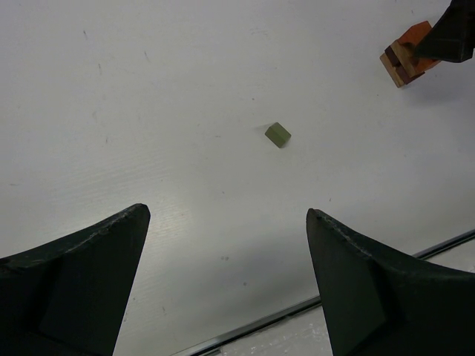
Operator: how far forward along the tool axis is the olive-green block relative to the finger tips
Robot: 22.1 cm
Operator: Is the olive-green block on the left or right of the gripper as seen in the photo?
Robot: Right
